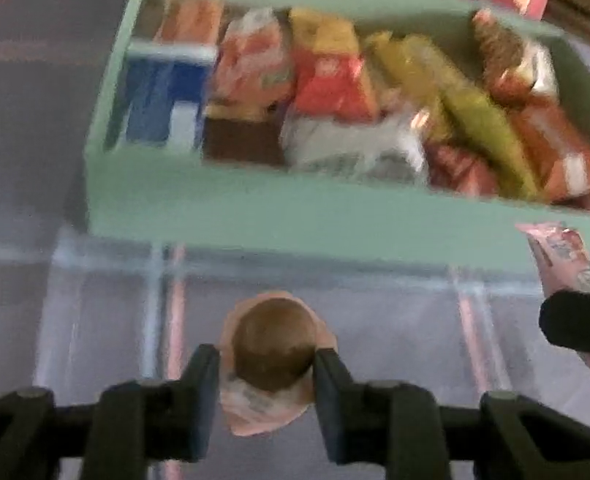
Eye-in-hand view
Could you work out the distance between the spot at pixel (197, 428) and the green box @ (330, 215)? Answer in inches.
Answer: Approximately 6.6 in.
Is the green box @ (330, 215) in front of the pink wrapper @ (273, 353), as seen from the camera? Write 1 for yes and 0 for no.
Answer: 0
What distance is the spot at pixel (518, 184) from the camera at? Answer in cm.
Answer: Roughly 32.7 cm from the viewpoint.
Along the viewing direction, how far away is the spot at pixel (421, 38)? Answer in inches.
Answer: Close to 16.6 in.
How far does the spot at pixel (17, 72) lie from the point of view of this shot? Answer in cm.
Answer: Roughly 31.4 cm from the viewpoint.
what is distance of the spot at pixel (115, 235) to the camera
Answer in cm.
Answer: It's 25.5 cm away.
